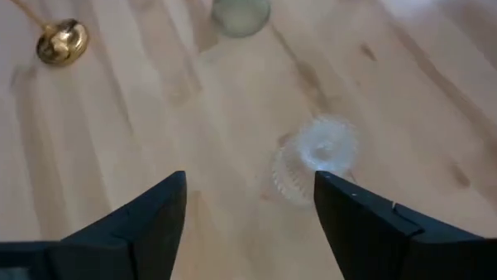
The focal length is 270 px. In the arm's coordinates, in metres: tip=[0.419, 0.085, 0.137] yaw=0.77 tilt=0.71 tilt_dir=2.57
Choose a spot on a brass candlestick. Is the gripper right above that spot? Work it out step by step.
Brass candlestick: at (64, 38)
Going straight down, the gripper lands at: (272, 209)
Gap right in the image ≈ -0.244 m
Gap up in the image ≈ 0.202 m
Image right, in the arm's axes = (cos(yaw), sin(yaw)) = (cos(0.77), sin(0.77)) = (0.718, 0.696)
Image up, in the arm's axes = (-sin(yaw), cos(yaw)) = (-0.696, 0.718)
Move = gap right × image right + gap up × image up = -0.244 × (0.718, 0.696) + 0.202 × (-0.696, 0.718) = (-0.316, -0.025) m
Target = tip + move = (0.419, 0.085) + (-0.316, -0.025) = (0.103, 0.060) m
Length of the move = √((-0.316)² + (-0.025)²) = 0.317 m
Lined up (within 0.02 m)? 0.317 ≥ 0.02, so no
